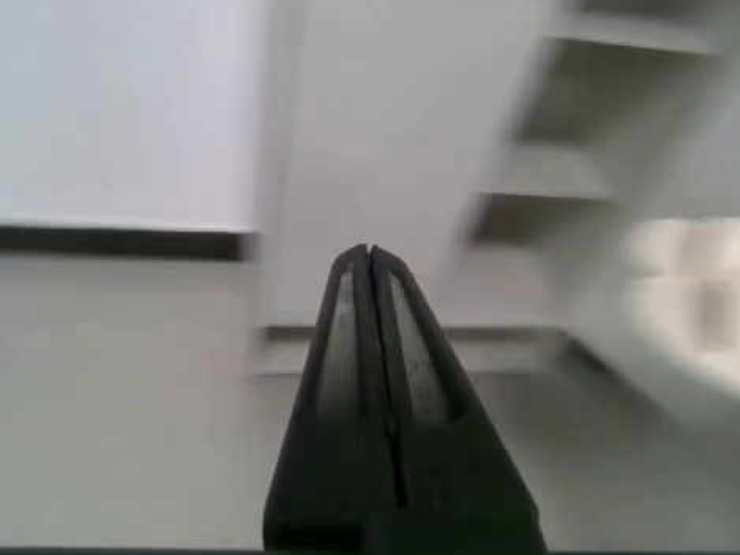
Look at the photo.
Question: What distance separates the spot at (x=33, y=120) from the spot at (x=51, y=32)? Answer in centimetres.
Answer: 12.3

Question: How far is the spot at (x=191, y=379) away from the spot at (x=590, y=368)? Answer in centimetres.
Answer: 65.2

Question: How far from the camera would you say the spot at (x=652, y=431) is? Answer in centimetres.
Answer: 86.0

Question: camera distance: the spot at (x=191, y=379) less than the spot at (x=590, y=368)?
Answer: yep

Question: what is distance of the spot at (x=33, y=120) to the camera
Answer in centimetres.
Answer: 62.8

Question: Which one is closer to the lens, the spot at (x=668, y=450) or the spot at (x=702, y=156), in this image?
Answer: spot at (x=702, y=156)

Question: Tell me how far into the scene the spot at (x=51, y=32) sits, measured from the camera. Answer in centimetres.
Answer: 56.2

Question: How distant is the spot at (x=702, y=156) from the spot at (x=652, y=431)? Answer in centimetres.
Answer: 49.0

